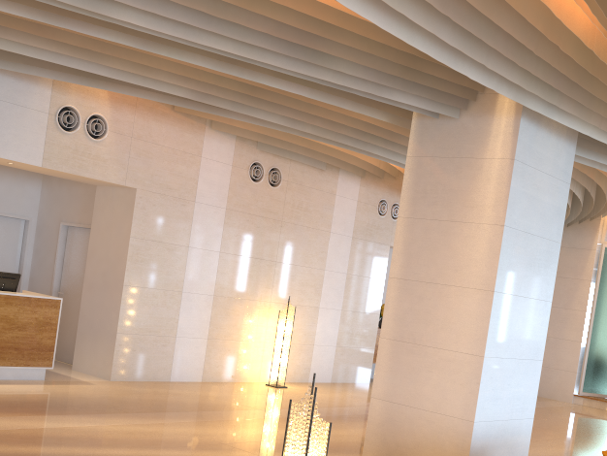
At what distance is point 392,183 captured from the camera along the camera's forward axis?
628 inches

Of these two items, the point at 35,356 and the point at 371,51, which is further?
the point at 35,356

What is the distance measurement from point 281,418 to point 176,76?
13.7 feet

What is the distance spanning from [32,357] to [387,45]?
6011 mm

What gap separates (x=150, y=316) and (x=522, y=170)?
237 inches

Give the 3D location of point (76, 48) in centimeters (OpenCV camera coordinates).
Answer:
(-225, -177, 906)

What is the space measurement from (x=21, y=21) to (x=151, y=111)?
3314 mm

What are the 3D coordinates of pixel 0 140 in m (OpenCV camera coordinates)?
(-3.46, -0.98, 10.39)

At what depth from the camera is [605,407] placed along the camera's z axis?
16.9m

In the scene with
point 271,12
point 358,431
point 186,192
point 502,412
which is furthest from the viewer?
point 186,192

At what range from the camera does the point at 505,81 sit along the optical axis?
7.30 meters

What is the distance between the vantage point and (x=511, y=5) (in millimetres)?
6147

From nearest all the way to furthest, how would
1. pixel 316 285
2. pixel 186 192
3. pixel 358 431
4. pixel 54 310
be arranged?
1. pixel 358 431
2. pixel 54 310
3. pixel 186 192
4. pixel 316 285

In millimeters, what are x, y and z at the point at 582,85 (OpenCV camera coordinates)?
(2442, -1244, 7540)

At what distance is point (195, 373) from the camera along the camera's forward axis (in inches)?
501

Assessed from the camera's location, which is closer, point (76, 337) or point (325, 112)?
point (325, 112)

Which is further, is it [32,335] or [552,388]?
[552,388]

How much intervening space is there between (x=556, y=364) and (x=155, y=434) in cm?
1152

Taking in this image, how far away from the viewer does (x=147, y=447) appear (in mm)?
7804

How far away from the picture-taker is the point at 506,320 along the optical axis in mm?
8181

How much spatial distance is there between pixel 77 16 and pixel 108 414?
4.05m

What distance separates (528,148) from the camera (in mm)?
8219

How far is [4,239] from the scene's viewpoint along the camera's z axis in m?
13.4
